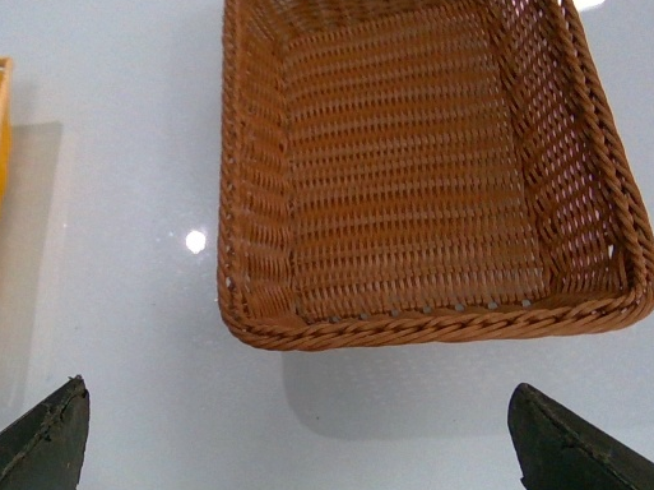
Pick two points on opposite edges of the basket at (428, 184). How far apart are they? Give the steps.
True size ≈ 24.0 cm
Opposite edges: (222, 160), (625, 160)
Apparent size = 625 - 222 = 403 px
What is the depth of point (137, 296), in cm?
39.6
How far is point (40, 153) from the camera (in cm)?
47.0
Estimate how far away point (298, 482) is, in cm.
32.4
